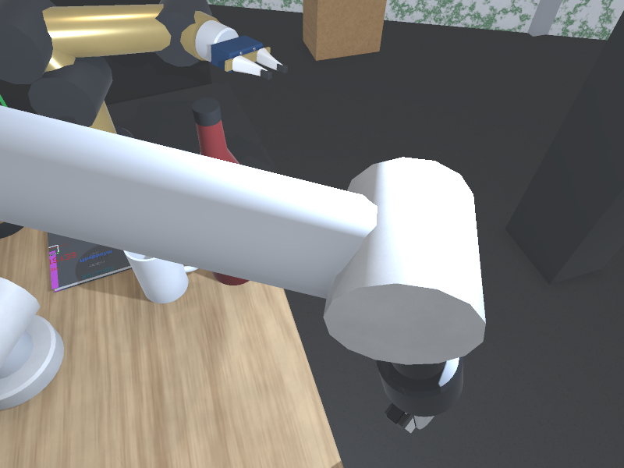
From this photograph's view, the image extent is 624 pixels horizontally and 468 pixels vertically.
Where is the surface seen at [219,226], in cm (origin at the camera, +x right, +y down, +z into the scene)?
(-5.4, -0.4, 26.0)

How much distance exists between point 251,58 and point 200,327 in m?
0.467

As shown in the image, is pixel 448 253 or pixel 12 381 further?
pixel 12 381

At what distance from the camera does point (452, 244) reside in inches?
10.06

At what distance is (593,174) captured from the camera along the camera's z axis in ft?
4.692

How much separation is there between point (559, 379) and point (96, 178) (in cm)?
164.9

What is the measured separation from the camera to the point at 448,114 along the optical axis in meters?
2.462

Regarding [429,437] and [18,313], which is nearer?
[18,313]

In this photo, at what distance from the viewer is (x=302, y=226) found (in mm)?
261

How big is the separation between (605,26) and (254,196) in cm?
367.1

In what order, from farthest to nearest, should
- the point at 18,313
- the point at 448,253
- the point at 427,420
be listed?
the point at 18,313
the point at 427,420
the point at 448,253

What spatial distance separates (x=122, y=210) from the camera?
0.850ft

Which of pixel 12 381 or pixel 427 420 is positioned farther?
pixel 12 381

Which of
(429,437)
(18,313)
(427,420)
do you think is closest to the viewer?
(427,420)

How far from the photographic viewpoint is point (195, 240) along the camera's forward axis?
26.3 cm

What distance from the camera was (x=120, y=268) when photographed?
27.61 inches

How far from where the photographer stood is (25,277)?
0.698m

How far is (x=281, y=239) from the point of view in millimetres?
261

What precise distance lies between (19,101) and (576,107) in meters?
1.634

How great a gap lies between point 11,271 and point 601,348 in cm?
176.8

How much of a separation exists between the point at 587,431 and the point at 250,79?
2.336m

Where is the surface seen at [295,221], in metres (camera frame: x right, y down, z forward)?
(-0.010, -0.007, 0.262)

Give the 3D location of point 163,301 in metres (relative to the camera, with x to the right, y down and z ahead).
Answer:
(-0.223, 0.101, 0.669)
